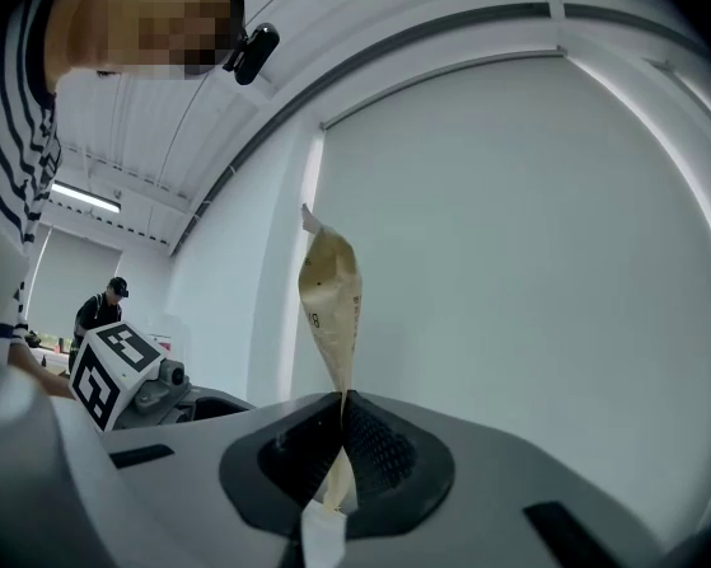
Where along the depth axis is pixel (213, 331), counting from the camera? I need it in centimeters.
72.0 cm
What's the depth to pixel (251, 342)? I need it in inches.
20.9 in
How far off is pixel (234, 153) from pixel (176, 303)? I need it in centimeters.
155.9 cm
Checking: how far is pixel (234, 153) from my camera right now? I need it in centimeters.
125.8 cm
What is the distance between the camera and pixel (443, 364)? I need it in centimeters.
39.3 cm
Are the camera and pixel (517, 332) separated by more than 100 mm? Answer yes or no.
yes
